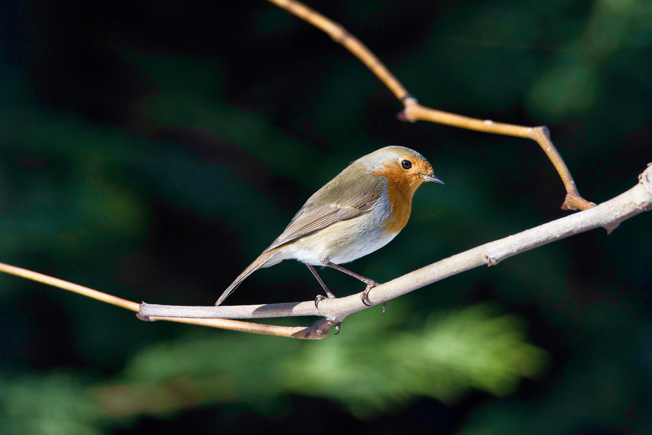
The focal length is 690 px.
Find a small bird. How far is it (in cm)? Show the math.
Pixel: (350, 216)
Edges: (217, 304), (426, 160)
Apparent span = √((426 - 217)² + (304 - 160)²) = 254 px
Actual span ≈ 14.0 cm
Depth = focal length · actual span / apparent span = 690 · 14.0 / 254 = 38.0 cm
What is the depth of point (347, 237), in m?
0.372
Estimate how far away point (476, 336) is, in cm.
48.0
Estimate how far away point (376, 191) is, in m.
0.380
